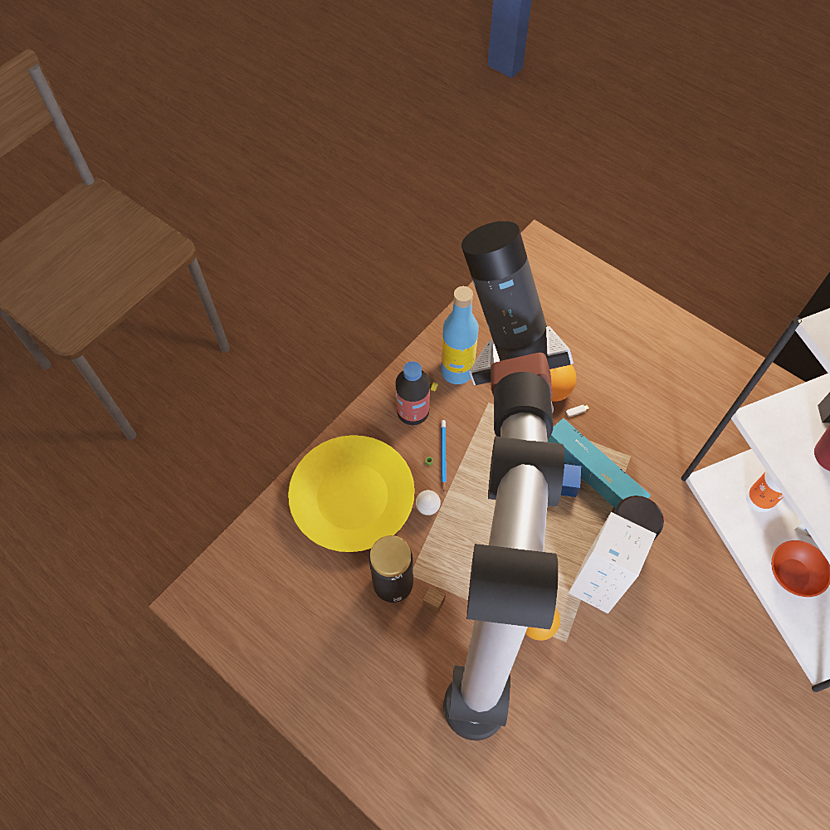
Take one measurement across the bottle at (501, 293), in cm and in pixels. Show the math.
Physical span ≈ 7.3 cm
Endpoints: (480, 300), (535, 284)
Apparent span = √((535 - 480)² + (300 - 284)²) = 57 px
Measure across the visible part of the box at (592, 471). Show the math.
Physical span ≈ 5.4 cm
Endpoints: (585, 480), (606, 456)
Apparent span = √((606 - 585)² + (480 - 456)²) = 32 px
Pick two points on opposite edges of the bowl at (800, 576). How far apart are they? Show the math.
Physical span ≈ 8.6 cm
Endpoints: (800, 540), (800, 596)
Apparent span = 596 - 540 = 56 px
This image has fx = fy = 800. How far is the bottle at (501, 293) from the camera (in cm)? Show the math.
Distance from the camera = focal length · physical span / apparent span = 800 · 7.3 / 57 = 102.5 cm
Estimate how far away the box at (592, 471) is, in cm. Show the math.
Distance from the camera = focal length · physical span / apparent span = 800 · 5.4 / 32 = 135.0 cm
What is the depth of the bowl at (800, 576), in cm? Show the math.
Distance from the camera = focal length · physical span / apparent span = 800 · 8.6 / 56 = 122.9 cm
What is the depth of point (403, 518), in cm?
131.1
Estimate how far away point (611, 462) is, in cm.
133.3
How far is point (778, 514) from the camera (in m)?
1.321
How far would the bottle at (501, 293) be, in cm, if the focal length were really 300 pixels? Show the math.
Distance from the camera = focal length · physical span / apparent span = 300 · 7.3 / 57 = 38.4 cm
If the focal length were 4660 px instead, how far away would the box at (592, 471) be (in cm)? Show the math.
Distance from the camera = focal length · physical span / apparent span = 4660 · 5.4 / 32 = 786.4 cm
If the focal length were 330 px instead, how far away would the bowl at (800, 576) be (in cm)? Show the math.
Distance from the camera = focal length · physical span / apparent span = 330 · 8.6 / 56 = 50.7 cm
